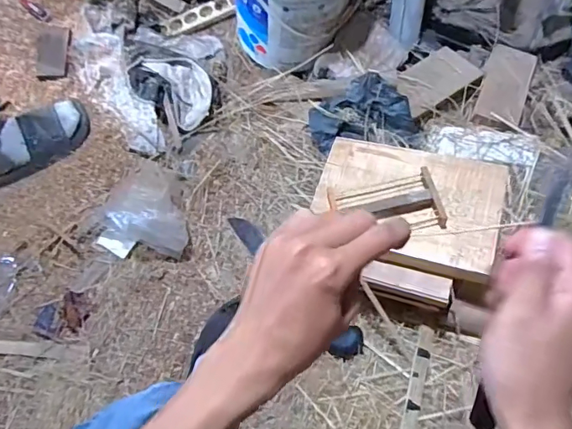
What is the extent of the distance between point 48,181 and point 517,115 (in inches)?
40.30

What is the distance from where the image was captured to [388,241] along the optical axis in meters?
0.287

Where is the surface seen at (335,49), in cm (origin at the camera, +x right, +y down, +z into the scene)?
(11.3, -38.1, 109.7)

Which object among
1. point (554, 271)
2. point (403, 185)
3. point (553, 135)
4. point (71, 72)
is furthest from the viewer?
point (71, 72)

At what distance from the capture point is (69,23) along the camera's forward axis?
3.840ft

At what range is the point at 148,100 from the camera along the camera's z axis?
104.2cm

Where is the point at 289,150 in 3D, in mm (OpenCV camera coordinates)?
(8, -138, 1026)

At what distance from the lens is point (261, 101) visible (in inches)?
43.13

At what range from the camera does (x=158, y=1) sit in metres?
1.248

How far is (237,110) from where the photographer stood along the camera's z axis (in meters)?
1.071

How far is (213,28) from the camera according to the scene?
1233 mm

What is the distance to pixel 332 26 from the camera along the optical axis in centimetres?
105.5

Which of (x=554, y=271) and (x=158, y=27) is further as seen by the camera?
(x=158, y=27)

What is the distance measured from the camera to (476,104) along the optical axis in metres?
1.068

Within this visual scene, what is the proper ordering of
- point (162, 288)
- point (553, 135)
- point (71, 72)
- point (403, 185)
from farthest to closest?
point (71, 72), point (553, 135), point (162, 288), point (403, 185)

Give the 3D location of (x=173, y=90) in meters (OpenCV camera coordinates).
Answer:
(-0.252, -0.276, 1.064)

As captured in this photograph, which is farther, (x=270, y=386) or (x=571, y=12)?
(x=571, y=12)

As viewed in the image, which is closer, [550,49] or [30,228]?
[30,228]

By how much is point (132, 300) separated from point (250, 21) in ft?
2.121

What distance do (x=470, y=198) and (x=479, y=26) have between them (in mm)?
586

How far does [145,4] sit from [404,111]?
0.718 m

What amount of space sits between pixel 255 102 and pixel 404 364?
646mm

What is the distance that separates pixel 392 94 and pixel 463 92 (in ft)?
0.594
